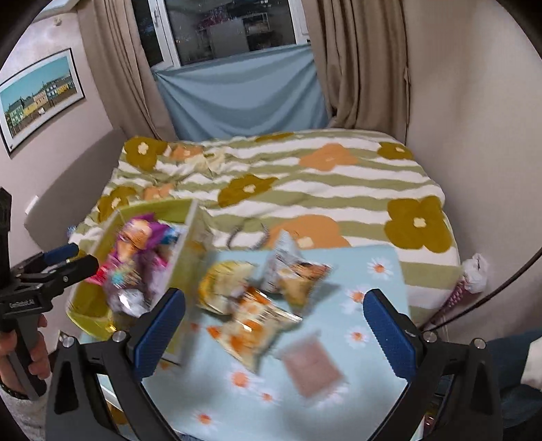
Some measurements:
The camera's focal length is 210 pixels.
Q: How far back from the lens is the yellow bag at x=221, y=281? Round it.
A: Roughly 31 centimetres from the viewpoint.
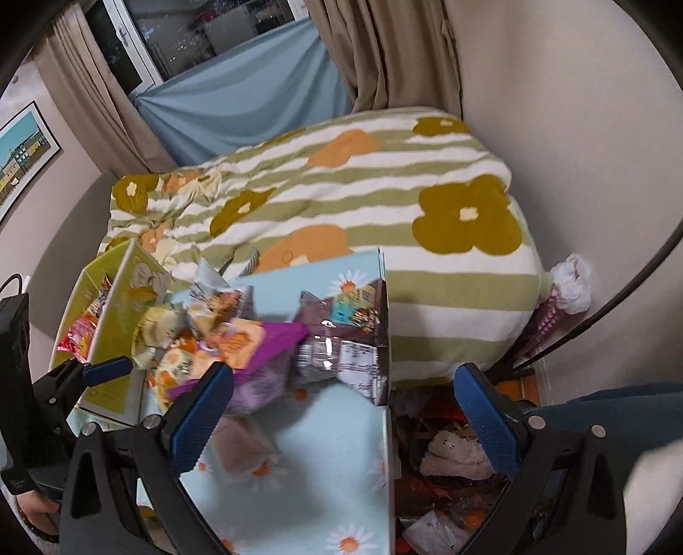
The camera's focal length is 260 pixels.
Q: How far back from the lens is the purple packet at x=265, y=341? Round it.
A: Roughly 21 centimetres from the viewpoint.
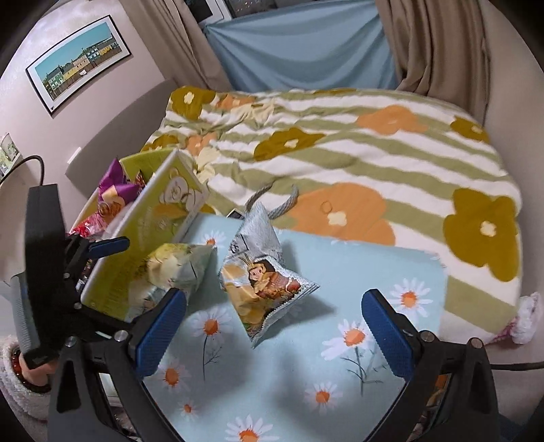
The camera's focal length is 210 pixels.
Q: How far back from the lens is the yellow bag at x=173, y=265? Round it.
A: Roughly 22 centimetres from the viewpoint.
